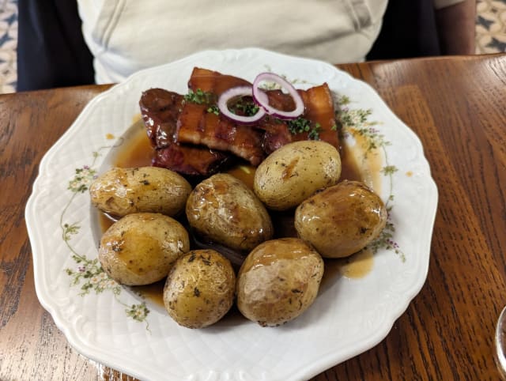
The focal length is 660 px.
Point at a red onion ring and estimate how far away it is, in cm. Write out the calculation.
Position in the image: (265, 99)
Endpoints: (254, 79), (300, 115)
Size in the image = √((300 − 254)² + (115 − 79)²) = 58 px
Real size ≈ 4.2 cm
Depth = focal length × real size / size in the image = 660 × 4.2 / 58 = 47.8 cm
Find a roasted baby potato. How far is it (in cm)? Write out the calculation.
Position in the image: (140, 191)
Endpoints: (89, 191), (190, 190)
Size in the image = √((190 − 89)² + (191 − 190)²) = 101 px
Real size ≈ 6.5 cm
Depth = focal length × real size / size in the image = 660 × 6.5 / 101 = 42.5 cm
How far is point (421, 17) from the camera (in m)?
0.573
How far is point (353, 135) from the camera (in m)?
0.477
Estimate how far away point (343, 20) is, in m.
0.533
